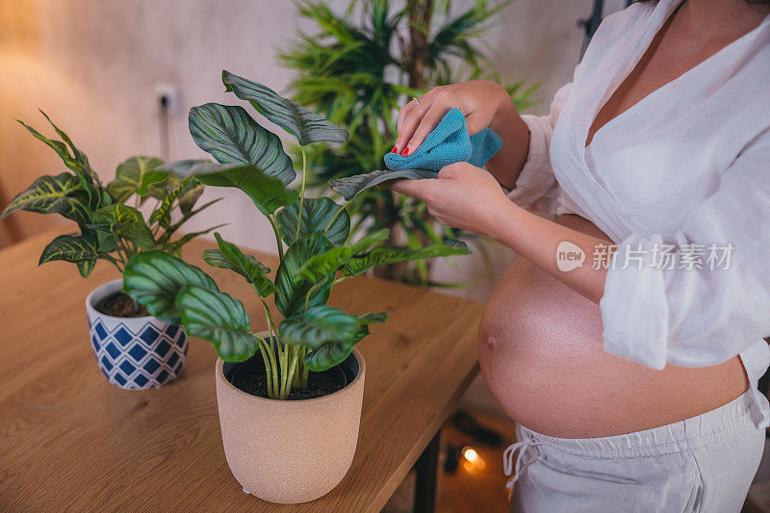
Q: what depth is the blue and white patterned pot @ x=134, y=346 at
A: Maybe 94.0 centimeters.
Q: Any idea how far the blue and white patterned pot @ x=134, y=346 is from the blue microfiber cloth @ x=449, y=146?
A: It comes to 46.5 centimeters.
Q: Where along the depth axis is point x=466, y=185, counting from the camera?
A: Around 77.2 centimeters.
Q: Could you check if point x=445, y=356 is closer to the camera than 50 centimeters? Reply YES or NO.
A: NO
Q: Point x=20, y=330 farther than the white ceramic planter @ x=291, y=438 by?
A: Around 36.2 centimeters deeper.
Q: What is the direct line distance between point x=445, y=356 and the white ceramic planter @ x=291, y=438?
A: Somewhere around 42.2 centimeters.
